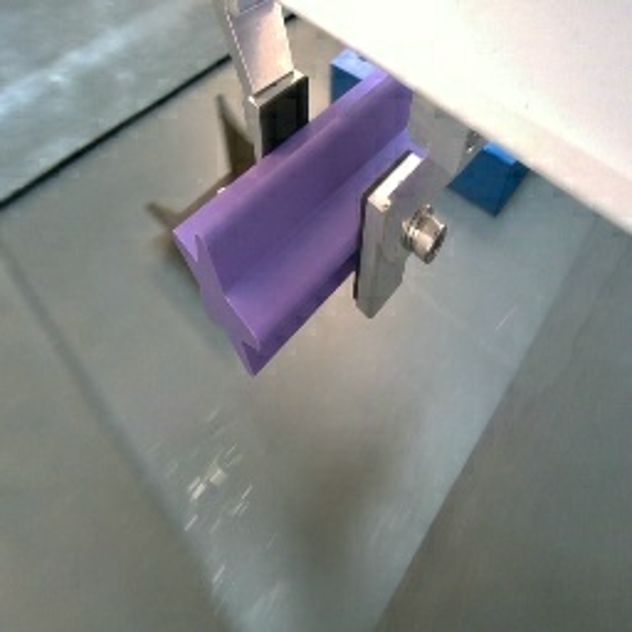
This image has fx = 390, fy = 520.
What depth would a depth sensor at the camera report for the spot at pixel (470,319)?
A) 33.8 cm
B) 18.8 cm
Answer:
A
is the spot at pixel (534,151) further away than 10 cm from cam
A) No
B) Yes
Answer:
A
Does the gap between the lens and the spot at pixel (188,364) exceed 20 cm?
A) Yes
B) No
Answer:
A
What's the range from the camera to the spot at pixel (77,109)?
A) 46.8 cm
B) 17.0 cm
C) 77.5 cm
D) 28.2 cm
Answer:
A
